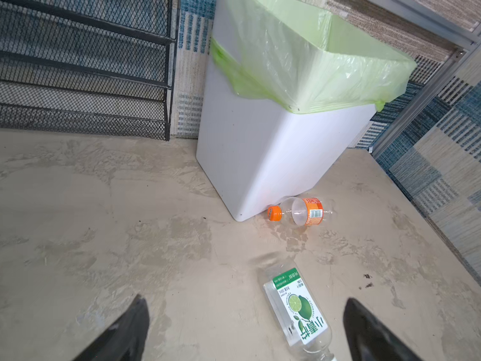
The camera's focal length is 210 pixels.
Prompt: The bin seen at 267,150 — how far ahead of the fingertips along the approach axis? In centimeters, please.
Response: 23.4 centimetres or so.

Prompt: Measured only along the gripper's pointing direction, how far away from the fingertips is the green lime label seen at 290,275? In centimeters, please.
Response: It's 19.5 centimetres.

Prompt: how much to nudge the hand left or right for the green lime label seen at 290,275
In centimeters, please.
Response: Should be 7.8 centimetres to the right.

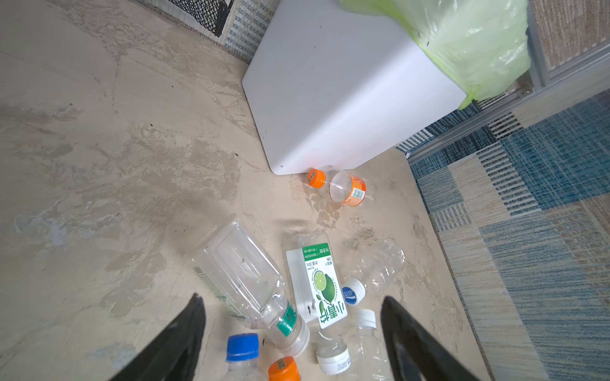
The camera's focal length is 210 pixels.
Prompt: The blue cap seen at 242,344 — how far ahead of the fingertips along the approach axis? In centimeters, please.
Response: 5.5 centimetres or so.

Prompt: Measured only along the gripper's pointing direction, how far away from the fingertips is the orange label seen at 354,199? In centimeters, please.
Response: It's 29.0 centimetres.

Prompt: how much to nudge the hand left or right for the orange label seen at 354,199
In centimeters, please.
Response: Should be 12.2 centimetres to the right.

